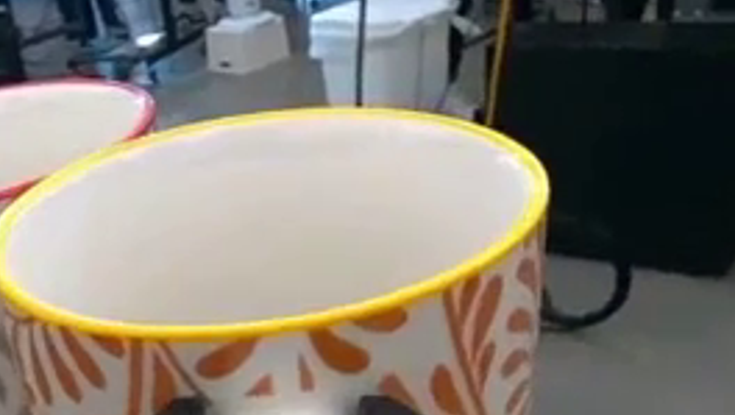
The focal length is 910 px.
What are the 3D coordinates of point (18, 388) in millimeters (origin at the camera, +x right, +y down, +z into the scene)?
(-69, 36, 169)

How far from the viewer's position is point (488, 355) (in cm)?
11.5

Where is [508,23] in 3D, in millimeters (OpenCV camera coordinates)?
(314, -425, 2246)

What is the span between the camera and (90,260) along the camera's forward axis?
5.52 inches

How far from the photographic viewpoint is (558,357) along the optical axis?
6.519 ft

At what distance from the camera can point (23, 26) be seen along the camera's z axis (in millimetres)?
4294

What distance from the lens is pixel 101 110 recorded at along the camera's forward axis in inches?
8.19

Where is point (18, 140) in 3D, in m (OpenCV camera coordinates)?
(-0.084, -0.017, 0.211)

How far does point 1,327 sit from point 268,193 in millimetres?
58

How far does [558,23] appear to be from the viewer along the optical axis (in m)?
2.43

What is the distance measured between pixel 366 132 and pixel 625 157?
7.252ft

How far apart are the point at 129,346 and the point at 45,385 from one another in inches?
0.73

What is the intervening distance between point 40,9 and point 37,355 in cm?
461.2

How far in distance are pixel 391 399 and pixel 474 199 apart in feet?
0.14

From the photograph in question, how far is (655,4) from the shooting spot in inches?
102.87

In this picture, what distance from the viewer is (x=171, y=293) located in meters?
0.15

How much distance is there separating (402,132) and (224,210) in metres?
0.03

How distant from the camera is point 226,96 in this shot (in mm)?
3683
